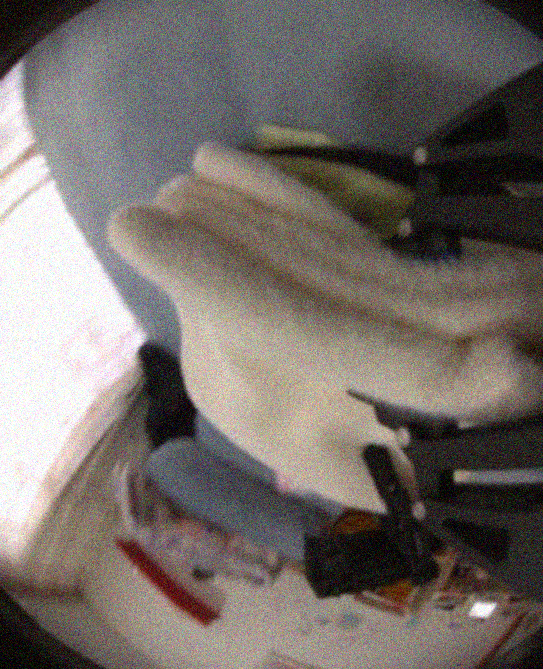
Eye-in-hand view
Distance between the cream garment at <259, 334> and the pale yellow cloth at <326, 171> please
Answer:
Straight line: 100mm.
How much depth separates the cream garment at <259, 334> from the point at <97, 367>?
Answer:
The gap is 761mm.
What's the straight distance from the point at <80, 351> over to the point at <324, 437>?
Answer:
Roughly 1021mm in a straight line.
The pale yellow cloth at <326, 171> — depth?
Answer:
About 115mm from the camera.
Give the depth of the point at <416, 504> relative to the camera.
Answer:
Its depth is about 63mm.
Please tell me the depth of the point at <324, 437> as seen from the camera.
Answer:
Close to 166mm.
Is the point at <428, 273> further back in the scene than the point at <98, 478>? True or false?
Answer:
false
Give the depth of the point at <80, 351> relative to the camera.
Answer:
The camera is 755mm from the point at <80, 351>.
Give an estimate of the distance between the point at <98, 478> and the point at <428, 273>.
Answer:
1451mm
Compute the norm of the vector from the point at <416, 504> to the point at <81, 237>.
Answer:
Best guess: 1027mm.
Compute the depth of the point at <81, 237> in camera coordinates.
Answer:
Estimated at 631mm.
